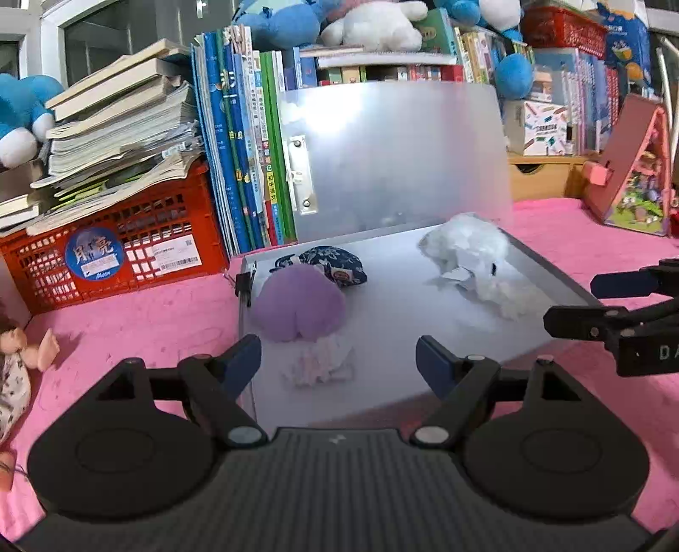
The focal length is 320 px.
Prompt: Which is nearer to us in this shot, the red lattice crate at pixel (x=123, y=251) or the black binder clip at pixel (x=244, y=282)?
Response: The black binder clip.

Prompt: Work out how much farther point (x=133, y=289) lies from the camera than the dark blue floral fabric pouch at pixel (x=329, y=263) does. Use cm. Roughly is fine.
Response: About 6 centimeters.

Prompt: Who is nearer to the camera, point (x=476, y=170) or the rounded purple fluffy pompom at pixel (x=296, y=306)?
Response: The rounded purple fluffy pompom at pixel (x=296, y=306).

